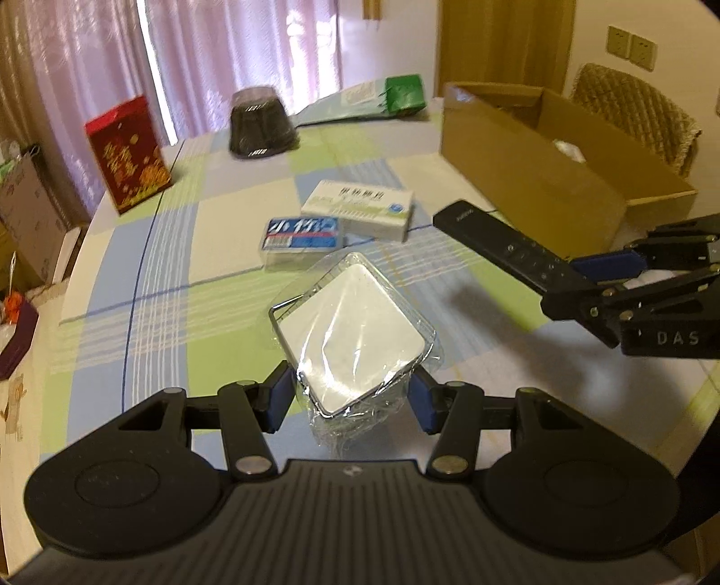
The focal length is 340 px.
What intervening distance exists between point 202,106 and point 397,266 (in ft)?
4.523

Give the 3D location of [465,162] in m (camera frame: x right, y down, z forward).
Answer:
(0.163, -0.180, 0.440)

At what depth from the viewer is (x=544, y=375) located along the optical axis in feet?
0.806

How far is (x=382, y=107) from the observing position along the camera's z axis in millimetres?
588

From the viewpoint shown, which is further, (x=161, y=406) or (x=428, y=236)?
(x=428, y=236)

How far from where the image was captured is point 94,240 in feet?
1.300

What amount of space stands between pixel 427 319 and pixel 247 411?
231mm

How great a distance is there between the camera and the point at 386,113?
0.597m

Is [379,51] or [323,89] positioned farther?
[323,89]

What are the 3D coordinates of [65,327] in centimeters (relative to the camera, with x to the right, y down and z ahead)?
(-34.8, 4.8, 29.3)

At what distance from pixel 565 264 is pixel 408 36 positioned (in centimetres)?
86.6

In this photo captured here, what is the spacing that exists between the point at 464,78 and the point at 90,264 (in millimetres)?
889

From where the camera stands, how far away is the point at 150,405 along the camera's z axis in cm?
7.8

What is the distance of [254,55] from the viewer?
1149mm

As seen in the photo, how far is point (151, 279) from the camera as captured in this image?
341 millimetres

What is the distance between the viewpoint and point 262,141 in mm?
506

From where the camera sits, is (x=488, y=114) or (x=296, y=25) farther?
(x=296, y=25)

